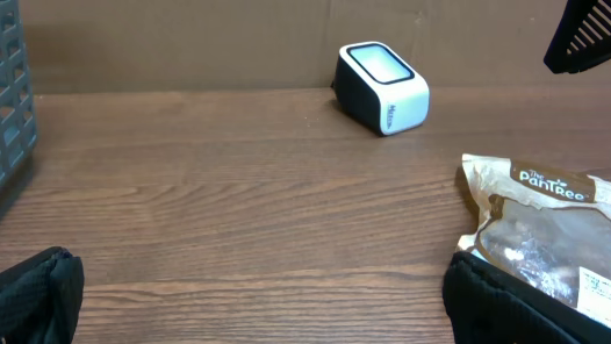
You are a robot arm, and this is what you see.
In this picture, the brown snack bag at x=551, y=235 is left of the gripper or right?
right
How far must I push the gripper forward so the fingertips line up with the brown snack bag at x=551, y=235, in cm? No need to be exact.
15 cm
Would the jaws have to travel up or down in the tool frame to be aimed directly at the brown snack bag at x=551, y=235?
down
